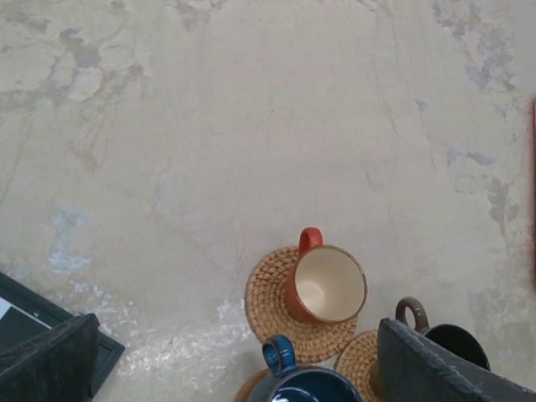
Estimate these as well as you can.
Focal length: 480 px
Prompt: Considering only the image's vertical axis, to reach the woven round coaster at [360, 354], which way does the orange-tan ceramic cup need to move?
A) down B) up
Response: A

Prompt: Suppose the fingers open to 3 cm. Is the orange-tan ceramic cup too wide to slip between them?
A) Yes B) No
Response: A

